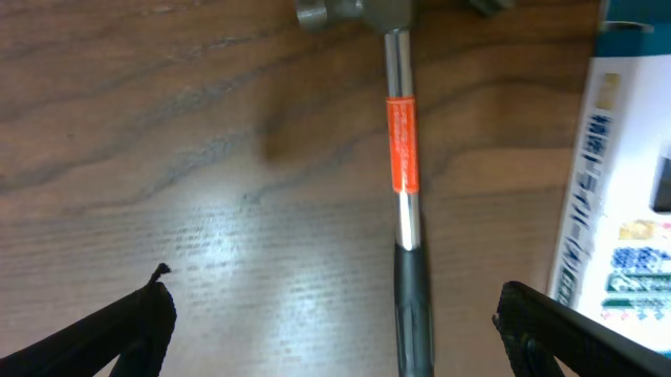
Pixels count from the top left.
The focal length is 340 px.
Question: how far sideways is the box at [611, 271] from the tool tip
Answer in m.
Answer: 0.104 meters to the right

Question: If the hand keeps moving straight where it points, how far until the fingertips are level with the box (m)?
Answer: Approx. 0.030 meters

